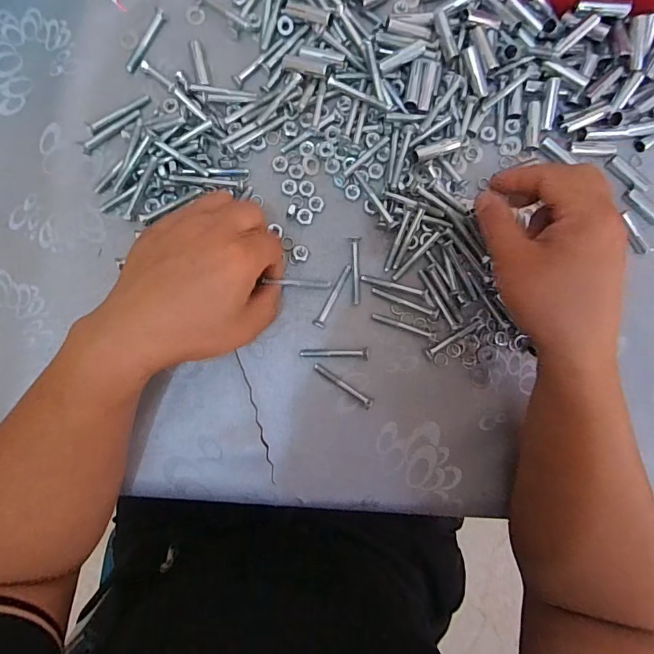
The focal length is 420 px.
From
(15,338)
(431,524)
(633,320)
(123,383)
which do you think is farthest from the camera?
(431,524)

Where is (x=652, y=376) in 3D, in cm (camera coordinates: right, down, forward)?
(28.2, 4.3, 36.6)

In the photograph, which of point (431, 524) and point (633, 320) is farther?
point (431, 524)

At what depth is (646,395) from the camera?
369 millimetres

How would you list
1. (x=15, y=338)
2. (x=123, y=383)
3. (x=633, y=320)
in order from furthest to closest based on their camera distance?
(x=633, y=320), (x=15, y=338), (x=123, y=383)

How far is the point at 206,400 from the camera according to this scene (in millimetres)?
342

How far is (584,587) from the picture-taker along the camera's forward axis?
0.30 metres

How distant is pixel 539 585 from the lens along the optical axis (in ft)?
1.06

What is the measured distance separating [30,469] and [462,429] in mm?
309

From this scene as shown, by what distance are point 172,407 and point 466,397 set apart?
24.1 centimetres

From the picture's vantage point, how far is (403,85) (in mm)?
351

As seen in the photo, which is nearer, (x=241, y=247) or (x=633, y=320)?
(x=241, y=247)

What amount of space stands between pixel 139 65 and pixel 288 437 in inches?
12.83

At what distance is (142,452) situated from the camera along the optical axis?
33.6 cm

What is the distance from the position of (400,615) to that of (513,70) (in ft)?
1.92

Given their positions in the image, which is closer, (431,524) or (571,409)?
(571,409)

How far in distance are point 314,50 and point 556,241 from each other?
242 millimetres

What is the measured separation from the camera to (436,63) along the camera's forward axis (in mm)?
348

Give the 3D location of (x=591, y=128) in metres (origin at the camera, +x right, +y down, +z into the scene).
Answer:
(0.227, -0.171, 0.364)

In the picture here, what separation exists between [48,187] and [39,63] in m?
0.10

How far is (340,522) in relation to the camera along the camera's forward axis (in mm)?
536

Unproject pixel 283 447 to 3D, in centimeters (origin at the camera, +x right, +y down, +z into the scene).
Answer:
(-3.5, 9.7, 34.2)

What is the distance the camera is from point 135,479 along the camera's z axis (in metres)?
0.33
